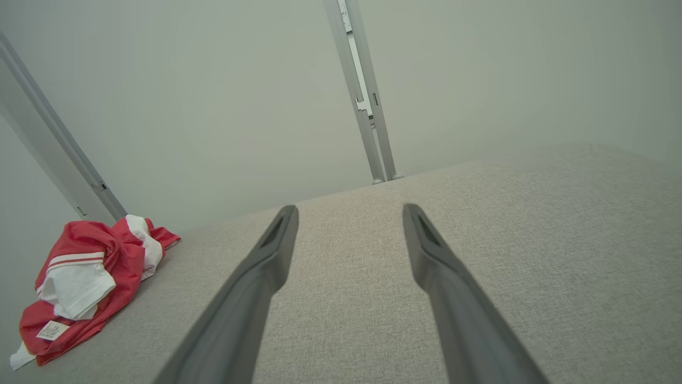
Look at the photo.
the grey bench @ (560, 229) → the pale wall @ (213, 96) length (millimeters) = 877
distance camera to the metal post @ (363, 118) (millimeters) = 792
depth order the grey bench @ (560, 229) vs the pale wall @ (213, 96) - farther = pale wall
